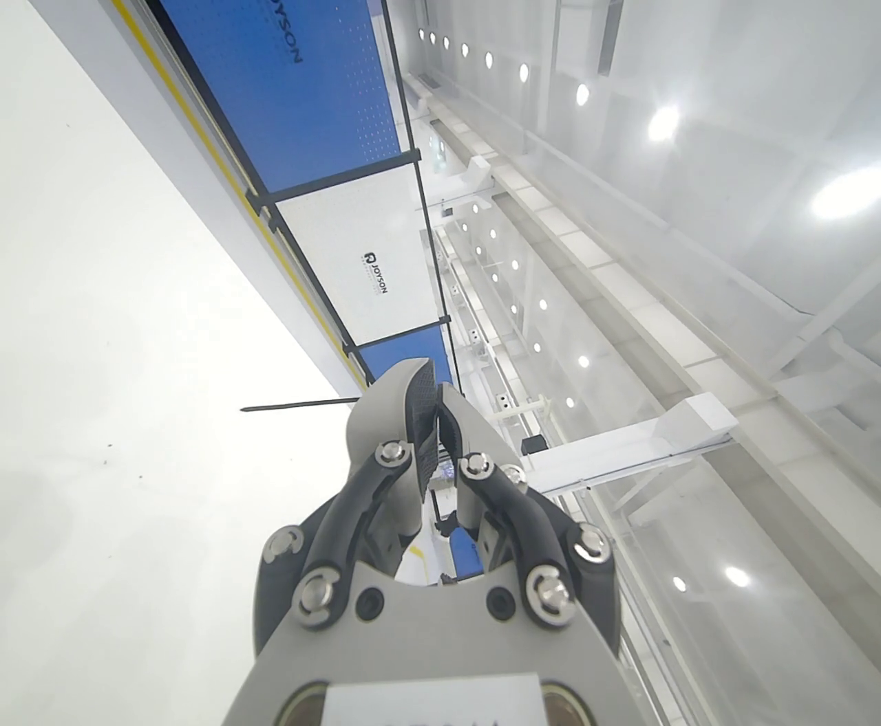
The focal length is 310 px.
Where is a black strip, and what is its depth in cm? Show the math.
Location: (408, 157)
Endpoints: (263, 200), (419, 154)
Apparent span = √((419 - 263)² + (200 - 154)²) = 163 px
True span ≈ 101.9 cm
Distance = focal length · true span / apparent span = 310 · 101.9 / 163 = 193.8 cm
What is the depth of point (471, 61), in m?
5.70
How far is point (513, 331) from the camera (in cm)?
596.3
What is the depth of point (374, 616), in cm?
6.2
